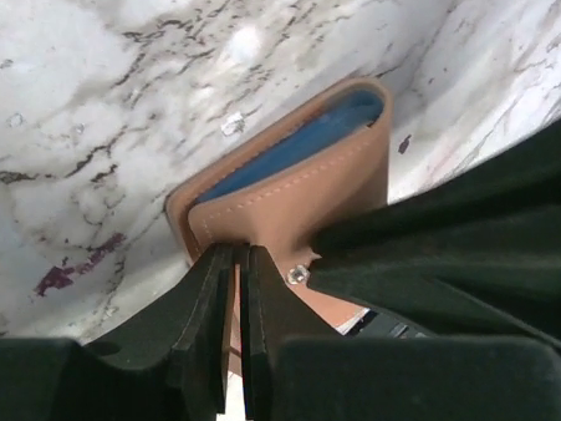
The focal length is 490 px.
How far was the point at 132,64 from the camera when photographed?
0.102m

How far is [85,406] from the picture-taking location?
4.3cm

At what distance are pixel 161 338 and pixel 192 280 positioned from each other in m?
0.033

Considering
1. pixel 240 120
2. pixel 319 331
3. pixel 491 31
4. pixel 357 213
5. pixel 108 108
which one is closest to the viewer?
pixel 319 331

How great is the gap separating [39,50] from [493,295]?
0.129 meters

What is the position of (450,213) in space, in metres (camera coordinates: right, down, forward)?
(0.051, 0.001, 0.148)

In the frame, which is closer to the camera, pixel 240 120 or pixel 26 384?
pixel 26 384

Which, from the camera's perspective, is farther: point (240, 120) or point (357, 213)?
point (357, 213)

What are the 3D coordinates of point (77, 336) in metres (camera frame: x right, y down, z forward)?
(-0.059, 0.037, 0.141)

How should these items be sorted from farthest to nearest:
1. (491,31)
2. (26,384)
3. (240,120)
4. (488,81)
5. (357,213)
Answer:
(488,81)
(491,31)
(357,213)
(240,120)
(26,384)

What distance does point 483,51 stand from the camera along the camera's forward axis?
0.708ft

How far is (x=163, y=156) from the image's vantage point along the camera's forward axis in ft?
0.404

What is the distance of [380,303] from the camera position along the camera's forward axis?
15.4 cm

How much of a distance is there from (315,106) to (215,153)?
1.43 inches

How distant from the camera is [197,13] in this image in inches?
4.14

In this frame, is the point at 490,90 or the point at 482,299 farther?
the point at 490,90

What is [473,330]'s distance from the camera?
152 mm

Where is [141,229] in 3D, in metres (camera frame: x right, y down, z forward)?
(-0.038, 0.005, 0.133)

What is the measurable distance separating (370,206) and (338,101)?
37 mm

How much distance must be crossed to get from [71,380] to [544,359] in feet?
0.119

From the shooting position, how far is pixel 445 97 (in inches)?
8.55

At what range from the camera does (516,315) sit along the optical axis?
0.456 feet

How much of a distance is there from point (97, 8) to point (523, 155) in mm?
116
